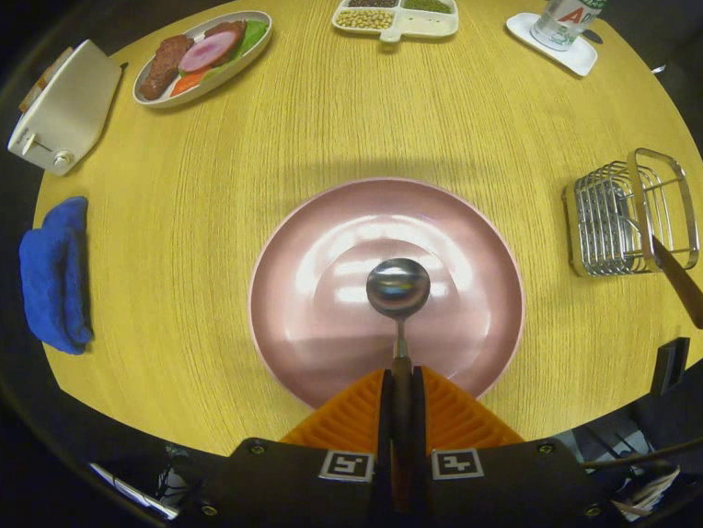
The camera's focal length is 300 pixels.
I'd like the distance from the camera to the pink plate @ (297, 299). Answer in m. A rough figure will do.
Roughly 0.22 meters

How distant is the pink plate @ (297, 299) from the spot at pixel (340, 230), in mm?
Roughly 66 millimeters

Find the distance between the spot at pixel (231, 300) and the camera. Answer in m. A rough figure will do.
Roughly 0.23 meters

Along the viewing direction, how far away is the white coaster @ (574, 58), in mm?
Roughly 234 millimeters

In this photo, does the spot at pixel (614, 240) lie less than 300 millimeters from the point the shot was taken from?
Yes

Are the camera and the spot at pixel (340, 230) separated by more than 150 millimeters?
Yes

